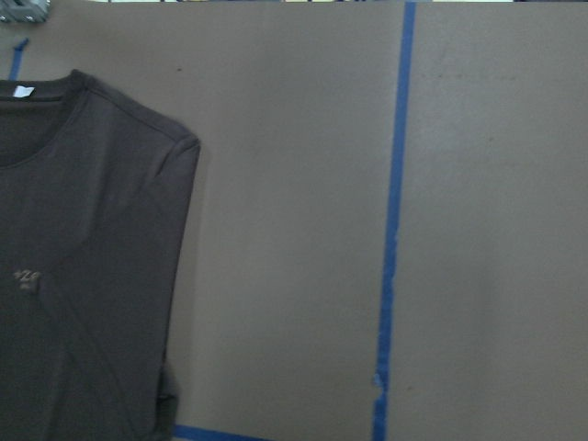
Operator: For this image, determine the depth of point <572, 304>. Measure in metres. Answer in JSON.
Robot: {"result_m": 0.320}
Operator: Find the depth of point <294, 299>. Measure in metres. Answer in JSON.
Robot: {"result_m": 0.350}
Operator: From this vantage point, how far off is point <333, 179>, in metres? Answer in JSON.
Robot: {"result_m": 0.371}
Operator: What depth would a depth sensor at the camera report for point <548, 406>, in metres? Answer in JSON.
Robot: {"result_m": 0.306}
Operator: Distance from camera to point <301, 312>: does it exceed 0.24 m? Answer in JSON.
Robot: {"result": true}
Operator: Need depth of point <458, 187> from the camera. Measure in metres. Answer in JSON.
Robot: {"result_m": 0.353}
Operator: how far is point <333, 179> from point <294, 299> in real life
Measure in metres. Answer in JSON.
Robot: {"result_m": 0.108}
